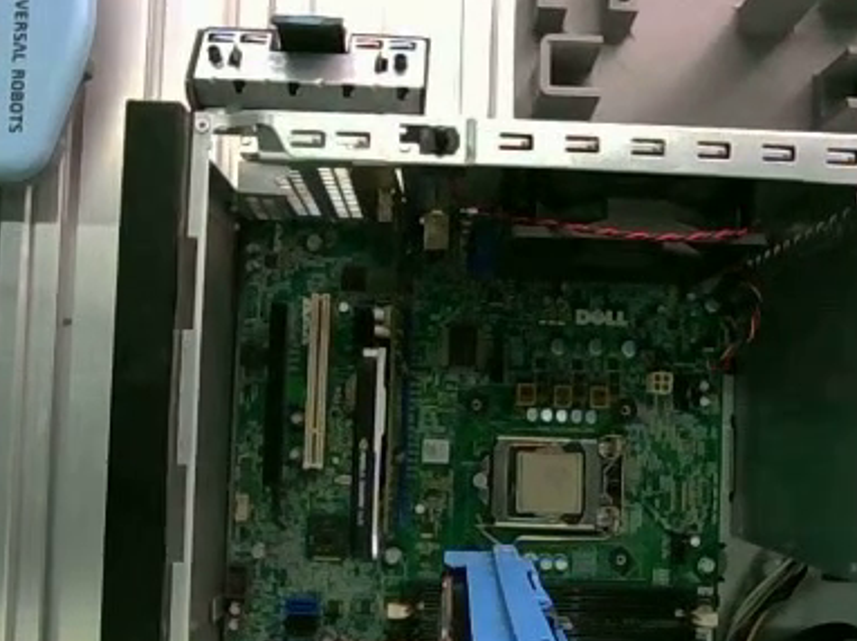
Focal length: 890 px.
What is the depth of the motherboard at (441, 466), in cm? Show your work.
Physical span ≈ 24.5 cm
Edges: (234, 461), (721, 473)
Span in pixels = √((721 - 234)² + (473 - 461)²) = 487 px
Distance = focal length · physical span / span in pixels = 890 · 24.5 / 487 = 44.8 cm
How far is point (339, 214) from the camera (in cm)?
43.0
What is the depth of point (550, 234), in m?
0.308
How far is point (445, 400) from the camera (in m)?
0.446
